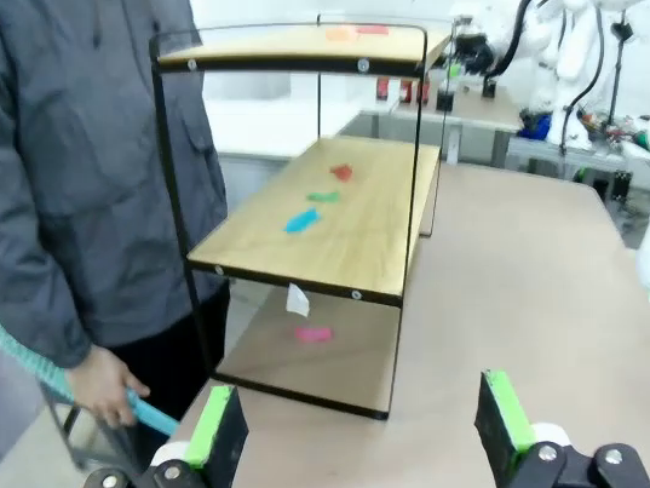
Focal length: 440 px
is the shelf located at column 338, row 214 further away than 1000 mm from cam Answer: No
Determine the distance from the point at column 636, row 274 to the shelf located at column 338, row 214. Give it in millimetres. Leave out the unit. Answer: 569
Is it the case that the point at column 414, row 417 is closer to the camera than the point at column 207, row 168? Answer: Yes
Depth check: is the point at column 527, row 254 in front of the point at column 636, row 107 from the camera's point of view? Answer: Yes
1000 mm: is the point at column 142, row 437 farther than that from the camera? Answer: No
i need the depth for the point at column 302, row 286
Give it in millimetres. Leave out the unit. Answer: 368
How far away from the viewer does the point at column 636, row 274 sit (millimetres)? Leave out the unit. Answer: 640
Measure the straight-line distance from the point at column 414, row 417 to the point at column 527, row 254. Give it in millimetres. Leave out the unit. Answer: 403
